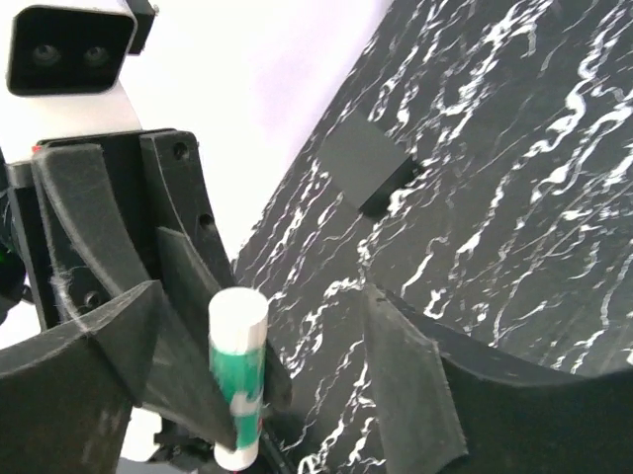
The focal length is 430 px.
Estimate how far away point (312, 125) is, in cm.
78.2
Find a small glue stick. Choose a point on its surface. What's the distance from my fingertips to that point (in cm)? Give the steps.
Where the fingertips would meet: at (258, 292), depth ≈ 14.9 cm
Small glue stick: at (238, 306), depth ≈ 14.6 cm
Forward = object depth - fingertip depth = 14.6 - 14.9 = -0.3 cm
Right of the fingertips ≈ -0.7 cm
Down from the fingertips ≈ 0.5 cm
Distance = sqrt(forward^2 + right^2 + down^2) = sqrt((-0.3)^2 + (-0.7)^2 + 0.5^2) = 0.9 cm
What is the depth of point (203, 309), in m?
0.174
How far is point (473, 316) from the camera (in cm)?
44.4
